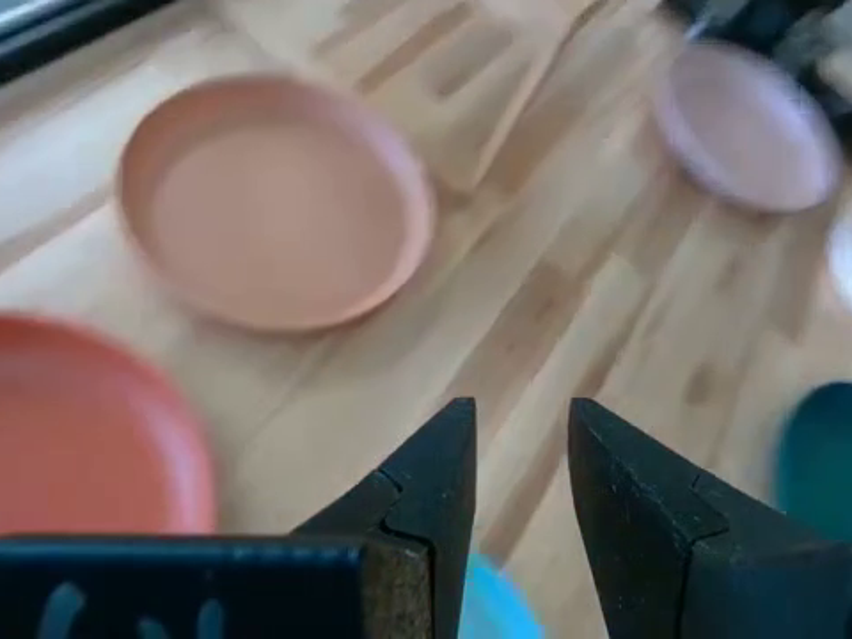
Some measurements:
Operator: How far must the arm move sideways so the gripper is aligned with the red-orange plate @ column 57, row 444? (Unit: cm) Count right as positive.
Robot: -21.4
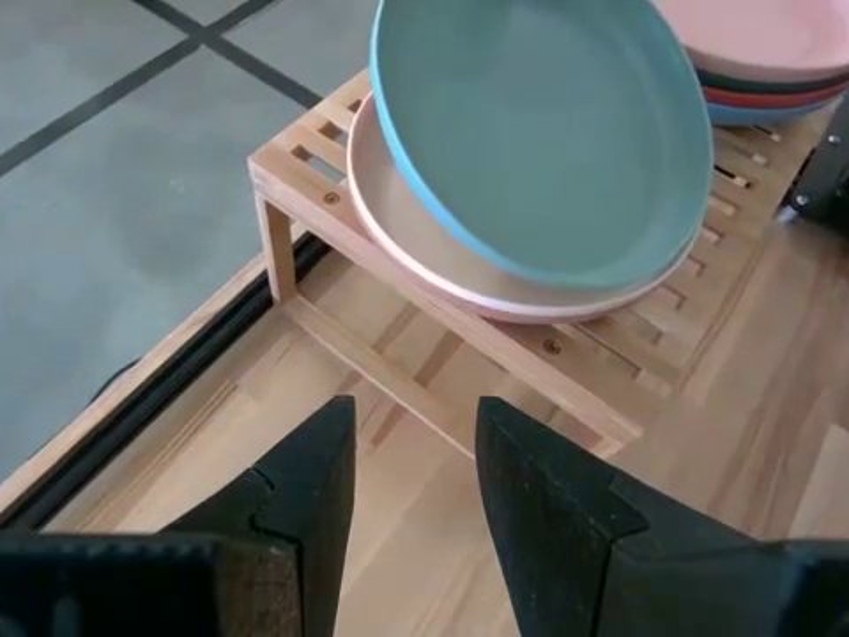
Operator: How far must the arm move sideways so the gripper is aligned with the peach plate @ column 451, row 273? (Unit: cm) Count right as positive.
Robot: 2.6
